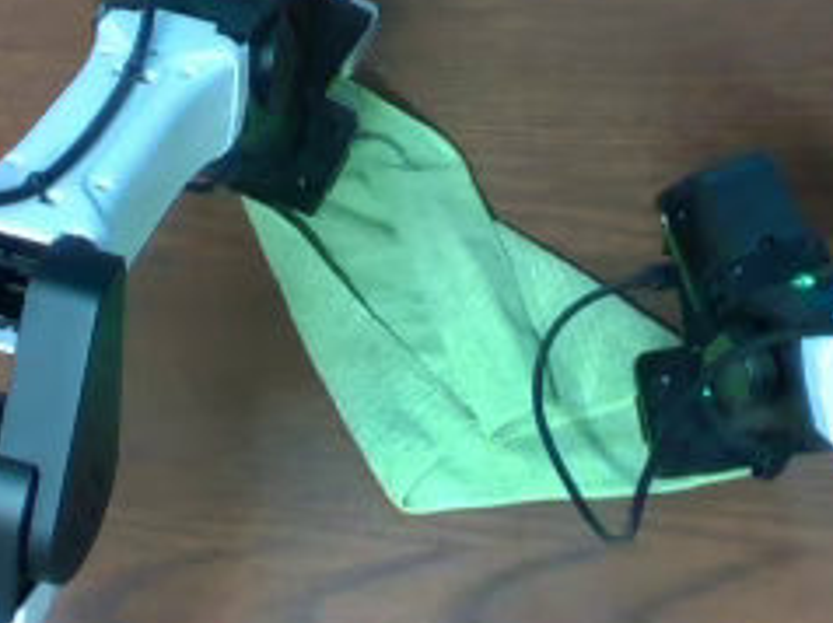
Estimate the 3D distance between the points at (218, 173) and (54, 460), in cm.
37.1
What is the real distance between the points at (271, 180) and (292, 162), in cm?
1.5
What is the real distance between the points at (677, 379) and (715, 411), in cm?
4.2
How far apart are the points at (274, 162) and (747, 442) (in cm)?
29.2
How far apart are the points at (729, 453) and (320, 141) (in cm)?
28.0
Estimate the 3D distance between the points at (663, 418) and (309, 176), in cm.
23.4
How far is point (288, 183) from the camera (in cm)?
88.1
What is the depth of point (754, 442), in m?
0.80
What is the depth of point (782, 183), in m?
0.73
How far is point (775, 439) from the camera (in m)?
0.79
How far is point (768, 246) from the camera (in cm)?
72.3
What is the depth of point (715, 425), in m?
0.81
